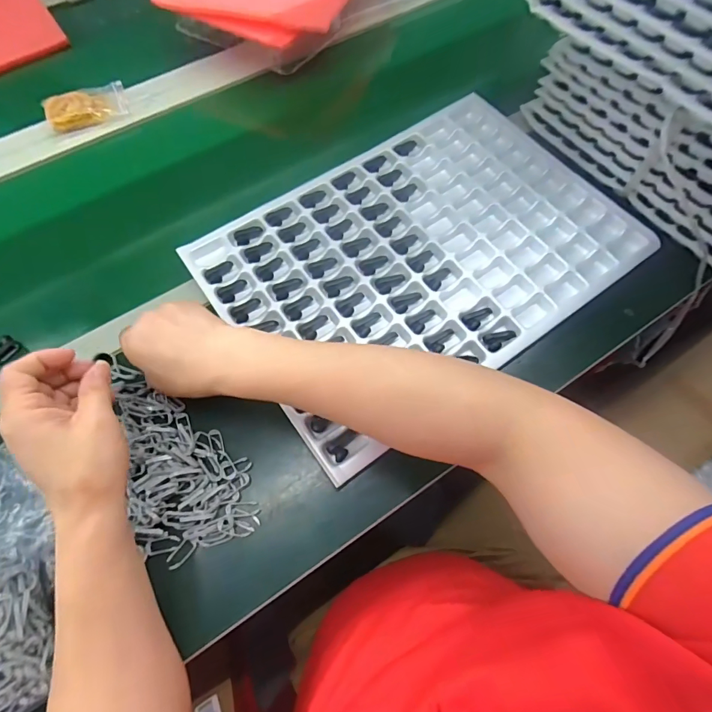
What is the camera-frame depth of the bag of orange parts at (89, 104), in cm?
60.6
